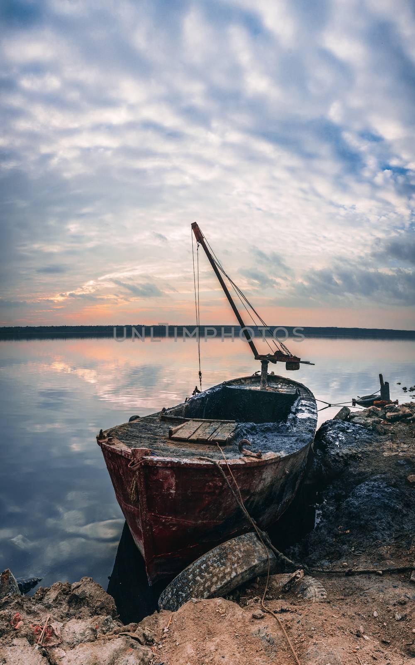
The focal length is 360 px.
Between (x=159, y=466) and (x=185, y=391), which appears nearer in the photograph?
(x=159, y=466)

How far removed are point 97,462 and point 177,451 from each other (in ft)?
24.6

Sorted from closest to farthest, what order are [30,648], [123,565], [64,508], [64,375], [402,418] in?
1. [30,648]
2. [123,565]
3. [64,508]
4. [402,418]
5. [64,375]

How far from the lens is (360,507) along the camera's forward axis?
7.95 meters

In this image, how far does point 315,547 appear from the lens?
735 centimetres

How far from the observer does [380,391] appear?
22.9 m

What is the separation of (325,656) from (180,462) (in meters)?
2.94

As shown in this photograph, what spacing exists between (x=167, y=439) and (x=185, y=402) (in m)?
2.81

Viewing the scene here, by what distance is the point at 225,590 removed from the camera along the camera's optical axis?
5246 millimetres

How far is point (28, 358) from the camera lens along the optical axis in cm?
5622

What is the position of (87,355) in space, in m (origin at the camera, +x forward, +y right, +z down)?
(62.41, -20.94, 4.09)

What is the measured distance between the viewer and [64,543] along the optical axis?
8.16 meters

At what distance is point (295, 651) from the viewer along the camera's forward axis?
12.9 ft

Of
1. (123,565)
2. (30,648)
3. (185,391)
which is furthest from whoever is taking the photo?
(185,391)

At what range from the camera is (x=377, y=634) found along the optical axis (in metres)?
4.25

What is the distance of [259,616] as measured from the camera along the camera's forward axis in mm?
4559

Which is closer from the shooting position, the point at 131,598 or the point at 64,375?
the point at 131,598

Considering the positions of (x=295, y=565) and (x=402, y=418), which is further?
(x=402, y=418)

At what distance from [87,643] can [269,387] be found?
10770mm

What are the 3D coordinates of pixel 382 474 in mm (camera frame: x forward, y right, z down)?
(9234, 4510, 3654)

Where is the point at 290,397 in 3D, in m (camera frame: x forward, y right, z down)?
(12.73, 2.94, 2.32)

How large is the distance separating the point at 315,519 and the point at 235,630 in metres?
5.27

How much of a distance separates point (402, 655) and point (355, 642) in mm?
468
